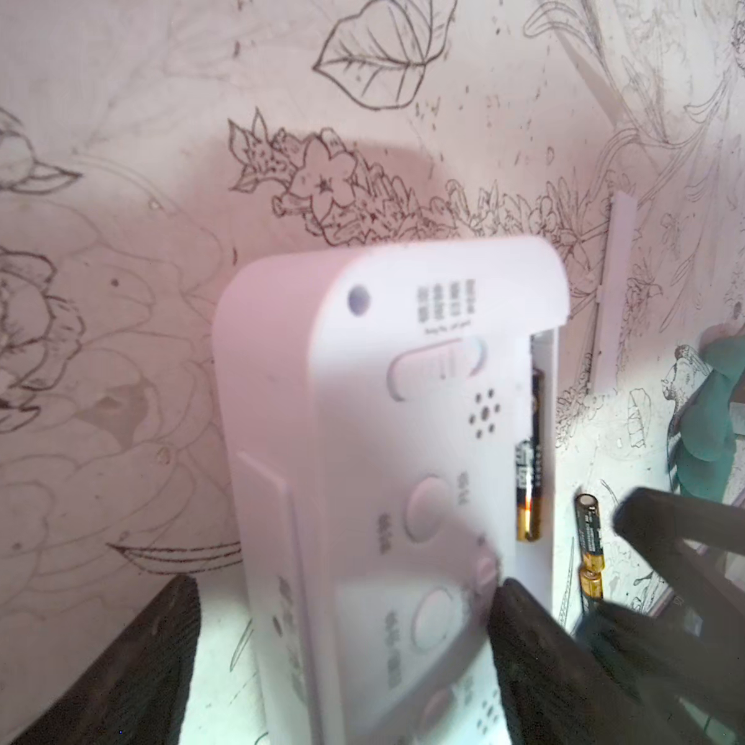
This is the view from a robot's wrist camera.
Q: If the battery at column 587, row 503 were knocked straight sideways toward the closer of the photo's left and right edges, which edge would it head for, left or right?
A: Right.
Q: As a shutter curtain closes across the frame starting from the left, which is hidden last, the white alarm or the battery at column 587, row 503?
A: The battery.
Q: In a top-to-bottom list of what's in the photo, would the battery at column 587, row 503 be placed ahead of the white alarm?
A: No.
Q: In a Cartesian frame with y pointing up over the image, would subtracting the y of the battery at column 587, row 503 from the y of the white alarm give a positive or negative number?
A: Positive.
